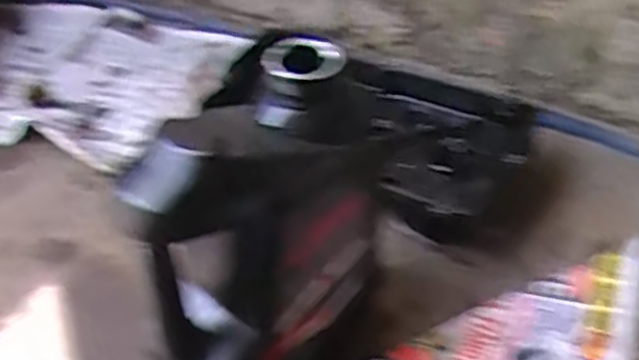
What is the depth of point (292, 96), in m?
0.452
